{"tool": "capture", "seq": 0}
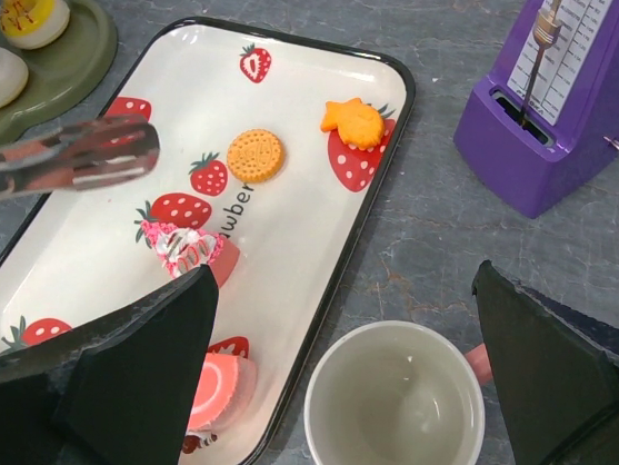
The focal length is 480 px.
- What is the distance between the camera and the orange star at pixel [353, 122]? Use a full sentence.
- Relative to the camera, the orange star at pixel [353, 122] sits at a depth of 38.1 centimeters.
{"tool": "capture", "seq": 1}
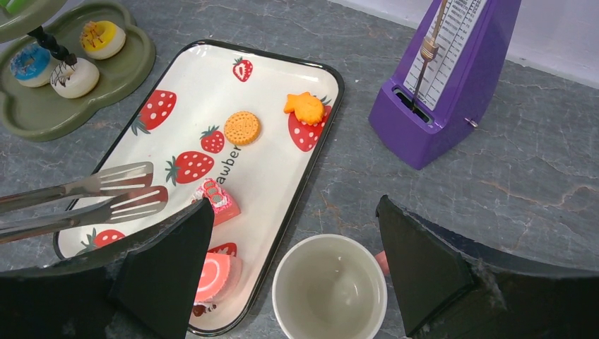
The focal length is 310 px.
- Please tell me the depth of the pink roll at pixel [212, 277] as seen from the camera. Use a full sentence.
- The photo places the pink roll at pixel [212, 277] at a depth of 29.4 centimeters.
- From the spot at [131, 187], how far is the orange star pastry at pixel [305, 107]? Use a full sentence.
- The vector from the spot at [131, 187] to the orange star pastry at pixel [305, 107] has a length of 21.5 centimeters.
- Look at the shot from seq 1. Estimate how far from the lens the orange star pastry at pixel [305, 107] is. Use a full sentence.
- The z-distance from the camera to the orange star pastry at pixel [305, 107] is 38.4 centimeters.
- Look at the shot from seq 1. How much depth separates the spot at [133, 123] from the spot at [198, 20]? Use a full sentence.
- Taking the spot at [133, 123] as the reference, the spot at [198, 20] is farther away by 9.4 centimeters.
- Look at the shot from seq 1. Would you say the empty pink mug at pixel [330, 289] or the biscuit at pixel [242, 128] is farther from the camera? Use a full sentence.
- From the camera's viewpoint, the farther of the empty pink mug at pixel [330, 289] and the biscuit at pixel [242, 128] is the biscuit.
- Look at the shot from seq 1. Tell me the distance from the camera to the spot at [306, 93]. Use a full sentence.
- Along the camera's viewing axis, the spot at [306, 93] is 39.8 centimeters out.
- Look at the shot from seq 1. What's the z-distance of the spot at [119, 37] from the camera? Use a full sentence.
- From the lens, the spot at [119, 37] is about 48.7 centimeters away.
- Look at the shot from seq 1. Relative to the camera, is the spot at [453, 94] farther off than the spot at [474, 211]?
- No
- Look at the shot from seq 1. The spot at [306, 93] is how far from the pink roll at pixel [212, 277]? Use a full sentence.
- The segment joining the pink roll at pixel [212, 277] and the spot at [306, 93] has a length of 24.7 centimeters.
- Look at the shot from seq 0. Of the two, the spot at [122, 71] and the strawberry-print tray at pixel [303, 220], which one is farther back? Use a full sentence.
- Comparing how far the spot at [122, 71] and the strawberry-print tray at pixel [303, 220] are from the camera, the farther is the spot at [122, 71].
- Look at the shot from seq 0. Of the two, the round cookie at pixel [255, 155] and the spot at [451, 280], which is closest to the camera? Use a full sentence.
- Comparing the round cookie at pixel [255, 155] with the spot at [451, 280], the nearer to the camera is the spot at [451, 280].
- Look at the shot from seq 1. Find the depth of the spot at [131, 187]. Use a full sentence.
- The camera is separated from the spot at [131, 187] by 30.1 centimeters.
